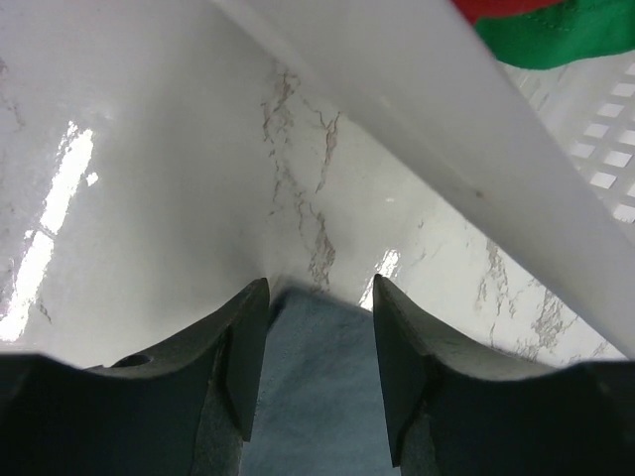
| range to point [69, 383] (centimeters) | 3.9 |
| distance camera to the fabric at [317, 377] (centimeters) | 17.6 |
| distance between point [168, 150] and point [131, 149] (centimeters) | 1.1 |
